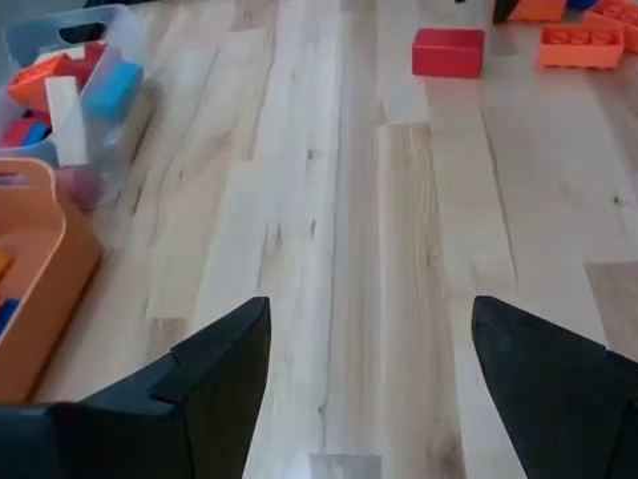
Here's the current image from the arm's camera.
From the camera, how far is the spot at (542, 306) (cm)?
26.0 cm
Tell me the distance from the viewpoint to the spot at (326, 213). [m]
0.333 m
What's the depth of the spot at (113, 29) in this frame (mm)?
437 mm
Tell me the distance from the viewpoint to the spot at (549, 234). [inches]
11.3 in
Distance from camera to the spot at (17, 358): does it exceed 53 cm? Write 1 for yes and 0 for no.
0
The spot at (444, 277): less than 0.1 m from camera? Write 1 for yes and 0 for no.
0
